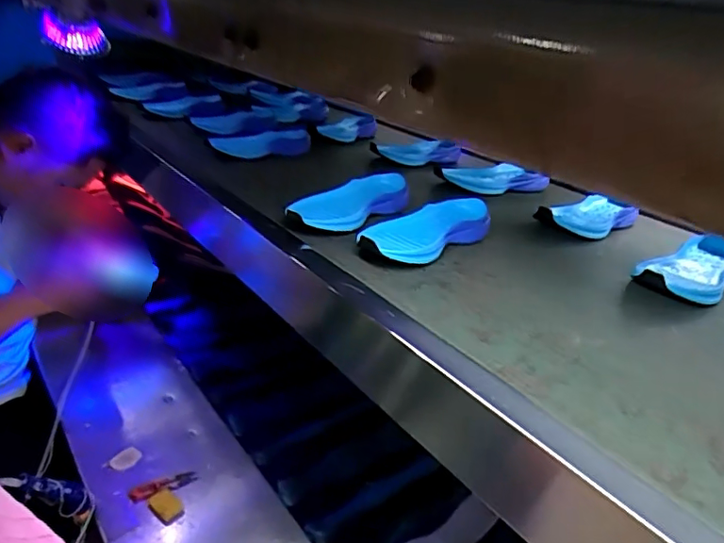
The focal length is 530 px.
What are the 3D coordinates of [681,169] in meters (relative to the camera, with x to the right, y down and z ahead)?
(0.130, -0.042, 0.215)

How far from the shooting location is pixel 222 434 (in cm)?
95.8

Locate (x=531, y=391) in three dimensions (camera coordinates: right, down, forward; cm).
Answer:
(15.5, 11.0, 48.3)

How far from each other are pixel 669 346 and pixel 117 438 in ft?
2.842

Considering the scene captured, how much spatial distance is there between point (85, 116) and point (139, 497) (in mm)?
642

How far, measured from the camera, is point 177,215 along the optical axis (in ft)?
3.190

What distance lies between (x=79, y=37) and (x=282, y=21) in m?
0.524

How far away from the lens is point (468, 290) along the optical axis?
66.1cm

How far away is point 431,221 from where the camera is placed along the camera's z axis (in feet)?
2.590

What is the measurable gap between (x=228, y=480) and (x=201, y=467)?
57mm

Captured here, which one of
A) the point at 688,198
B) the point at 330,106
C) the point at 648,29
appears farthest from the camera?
the point at 330,106

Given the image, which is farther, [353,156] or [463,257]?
[353,156]

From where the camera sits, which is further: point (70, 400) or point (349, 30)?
point (70, 400)

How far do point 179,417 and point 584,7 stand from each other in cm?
94.8

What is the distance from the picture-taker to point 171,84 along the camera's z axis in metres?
1.485

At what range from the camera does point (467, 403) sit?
0.834 metres

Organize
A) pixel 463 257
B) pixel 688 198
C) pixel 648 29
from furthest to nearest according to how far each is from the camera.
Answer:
pixel 463 257
pixel 648 29
pixel 688 198

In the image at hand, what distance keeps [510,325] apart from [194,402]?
2.240ft

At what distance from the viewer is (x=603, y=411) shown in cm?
47.7

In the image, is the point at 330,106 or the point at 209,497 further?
the point at 330,106

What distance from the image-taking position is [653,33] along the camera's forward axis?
234mm

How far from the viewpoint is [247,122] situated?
1273mm

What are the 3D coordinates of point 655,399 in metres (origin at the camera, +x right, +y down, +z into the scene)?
(0.276, 0.120, 0.494)
